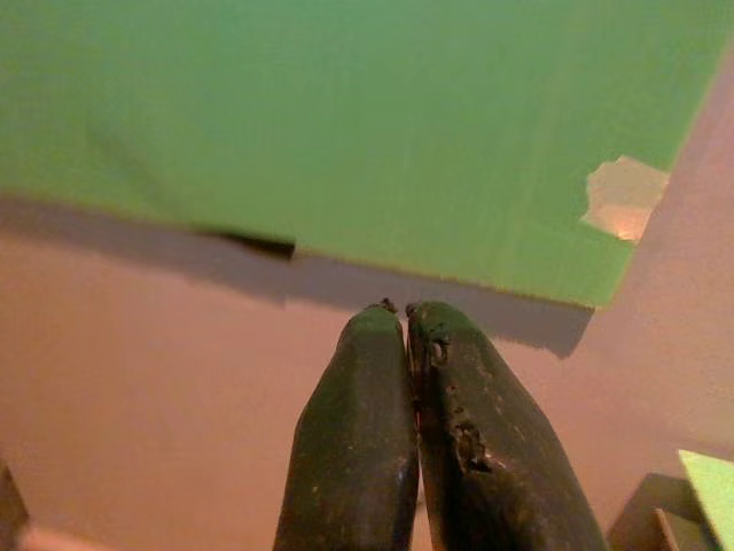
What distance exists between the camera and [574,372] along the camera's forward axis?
1.169 feet

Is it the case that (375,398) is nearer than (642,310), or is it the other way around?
(375,398)

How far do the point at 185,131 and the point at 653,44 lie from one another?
0.278 m

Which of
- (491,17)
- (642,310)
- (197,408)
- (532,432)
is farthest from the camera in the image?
(197,408)

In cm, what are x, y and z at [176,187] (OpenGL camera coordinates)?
(-13.7, 5.9, -33.2)

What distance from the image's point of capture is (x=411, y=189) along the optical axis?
0.978 ft

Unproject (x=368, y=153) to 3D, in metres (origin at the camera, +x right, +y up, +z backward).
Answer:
(0.001, 0.073, -0.292)

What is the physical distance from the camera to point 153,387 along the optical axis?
470mm

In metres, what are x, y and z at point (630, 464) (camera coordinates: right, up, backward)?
(0.221, -0.163, -0.388)

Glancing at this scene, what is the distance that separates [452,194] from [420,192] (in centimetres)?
2.0

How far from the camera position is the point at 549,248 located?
0.298m

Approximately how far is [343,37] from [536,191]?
0.145 metres

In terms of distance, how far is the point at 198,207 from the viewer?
0.336 m

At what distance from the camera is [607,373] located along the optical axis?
35.1cm

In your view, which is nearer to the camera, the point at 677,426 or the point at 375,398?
the point at 375,398

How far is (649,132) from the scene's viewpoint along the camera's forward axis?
256mm

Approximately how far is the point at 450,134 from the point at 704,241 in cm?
17.6

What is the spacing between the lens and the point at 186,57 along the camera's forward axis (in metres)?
0.286

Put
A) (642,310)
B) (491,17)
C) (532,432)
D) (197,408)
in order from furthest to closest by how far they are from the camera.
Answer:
(197,408), (642,310), (491,17), (532,432)

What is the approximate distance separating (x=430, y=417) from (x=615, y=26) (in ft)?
0.823

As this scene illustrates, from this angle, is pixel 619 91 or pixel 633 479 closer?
pixel 619 91

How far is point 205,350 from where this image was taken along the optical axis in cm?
42.8

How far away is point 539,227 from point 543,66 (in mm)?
95
